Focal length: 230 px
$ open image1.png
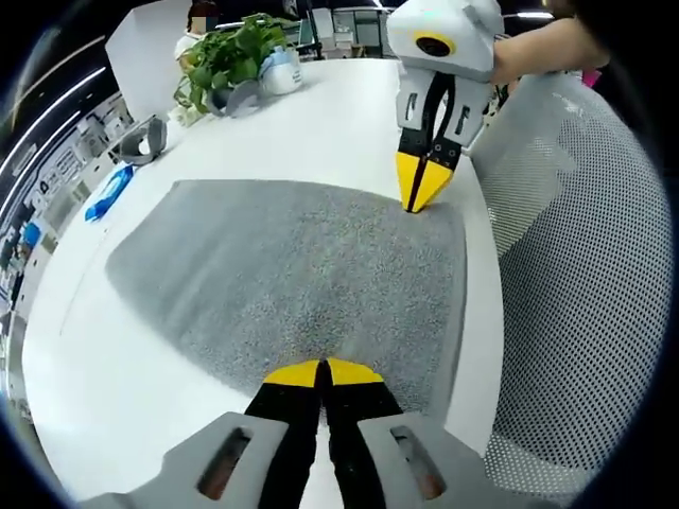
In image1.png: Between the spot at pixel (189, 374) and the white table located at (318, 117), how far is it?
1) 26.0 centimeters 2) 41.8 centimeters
2)

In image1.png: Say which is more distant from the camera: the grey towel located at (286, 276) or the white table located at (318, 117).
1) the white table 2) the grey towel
1)

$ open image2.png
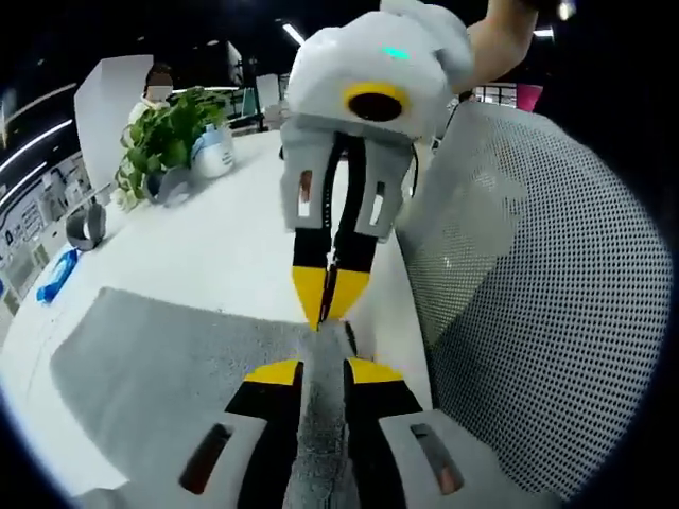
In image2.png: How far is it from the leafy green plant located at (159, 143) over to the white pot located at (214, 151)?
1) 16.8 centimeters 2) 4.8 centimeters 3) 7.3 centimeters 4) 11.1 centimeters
1)

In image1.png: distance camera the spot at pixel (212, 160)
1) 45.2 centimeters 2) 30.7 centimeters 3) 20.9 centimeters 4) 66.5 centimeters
2)

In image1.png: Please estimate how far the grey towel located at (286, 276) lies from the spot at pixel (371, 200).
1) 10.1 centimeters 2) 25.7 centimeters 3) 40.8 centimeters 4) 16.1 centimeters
1)

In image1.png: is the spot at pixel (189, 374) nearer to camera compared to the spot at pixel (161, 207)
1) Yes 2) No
1)

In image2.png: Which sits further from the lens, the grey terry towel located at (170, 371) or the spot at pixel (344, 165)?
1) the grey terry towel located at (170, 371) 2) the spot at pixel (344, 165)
2)

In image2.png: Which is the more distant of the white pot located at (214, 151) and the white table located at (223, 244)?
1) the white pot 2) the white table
1)

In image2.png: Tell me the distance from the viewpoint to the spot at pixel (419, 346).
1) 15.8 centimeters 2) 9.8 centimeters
1)

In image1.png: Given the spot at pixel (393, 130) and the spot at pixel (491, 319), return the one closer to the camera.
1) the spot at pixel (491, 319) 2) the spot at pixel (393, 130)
1)

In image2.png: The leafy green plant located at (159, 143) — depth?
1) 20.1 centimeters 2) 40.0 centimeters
2)

